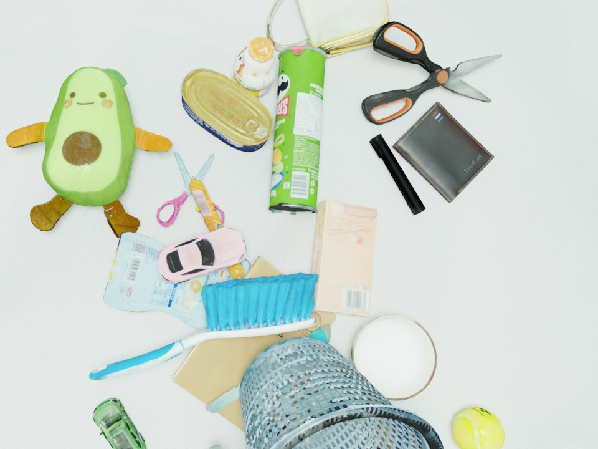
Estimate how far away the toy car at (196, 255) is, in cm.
76.6
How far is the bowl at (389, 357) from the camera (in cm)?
79.1
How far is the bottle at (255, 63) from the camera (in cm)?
81.5
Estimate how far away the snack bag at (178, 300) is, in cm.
79.8
